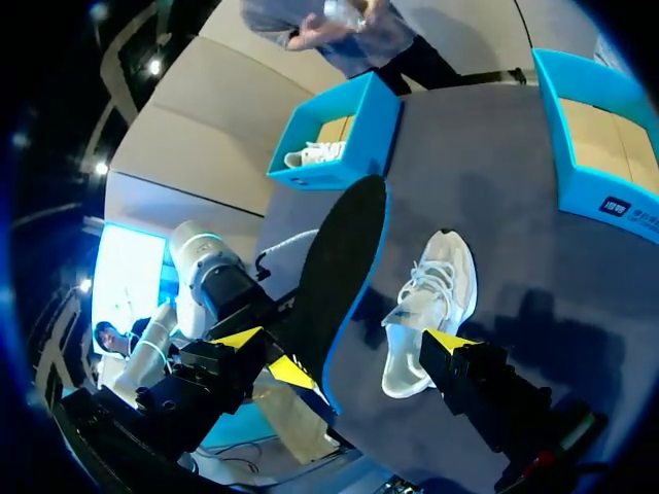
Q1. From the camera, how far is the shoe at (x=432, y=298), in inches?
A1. I'd estimate 10.8 inches.

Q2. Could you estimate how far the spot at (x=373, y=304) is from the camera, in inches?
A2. Roughly 18.2 inches.

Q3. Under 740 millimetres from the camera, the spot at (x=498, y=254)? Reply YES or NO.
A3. YES

